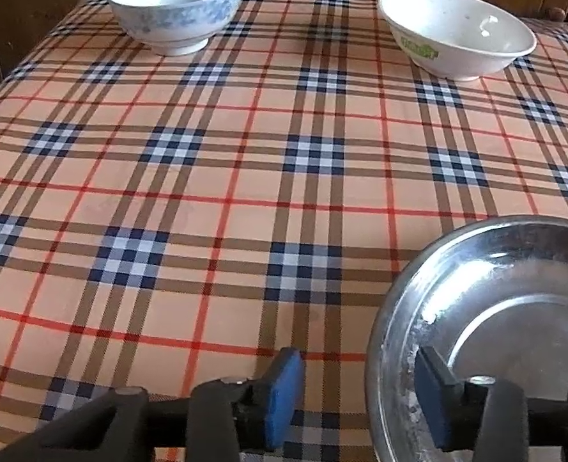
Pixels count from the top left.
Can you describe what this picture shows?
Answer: Two black gripper fingers reach over a table with a tan, red and navy plaid covering, where a shiny round metal dish sits at the right and two patterned white bowls stand at the back.
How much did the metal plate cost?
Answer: I can't tell its price from the photo.
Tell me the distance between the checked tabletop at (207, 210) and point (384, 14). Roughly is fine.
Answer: around 24 cm
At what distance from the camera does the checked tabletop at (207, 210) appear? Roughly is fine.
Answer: around 29 cm
